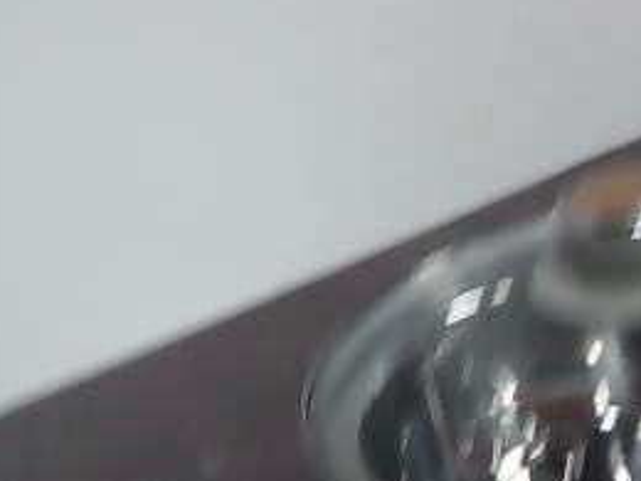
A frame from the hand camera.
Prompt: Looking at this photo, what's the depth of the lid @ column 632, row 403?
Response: Roughly 0.457 m from the viewpoint.

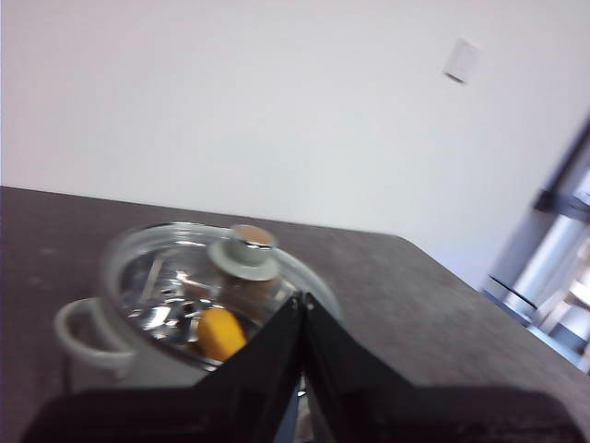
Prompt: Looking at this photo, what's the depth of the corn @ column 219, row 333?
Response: Roughly 0.423 m from the viewpoint.

